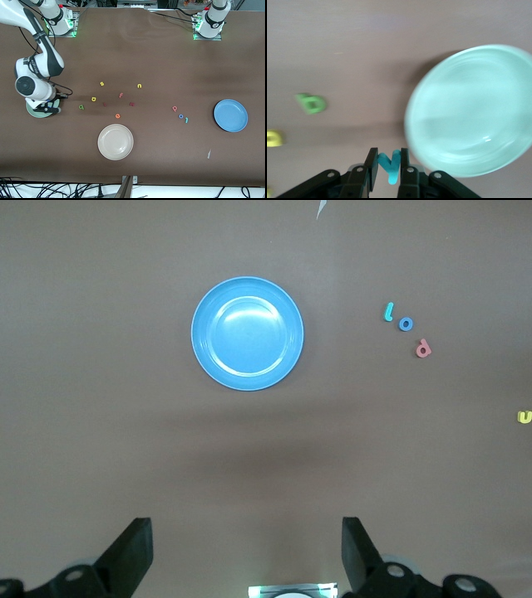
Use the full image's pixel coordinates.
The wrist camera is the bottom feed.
lens-to-blue plate at column 248, row 333 distance ... 58.5 cm
point column 279, row 549 depth (from camera) ... 68.2 cm
point column 264, row 523 z distance from camera ... 66.8 cm
point column 13, row 339 observed depth ... 58.2 cm
point column 132, row 470 depth (from camera) ... 63.8 cm
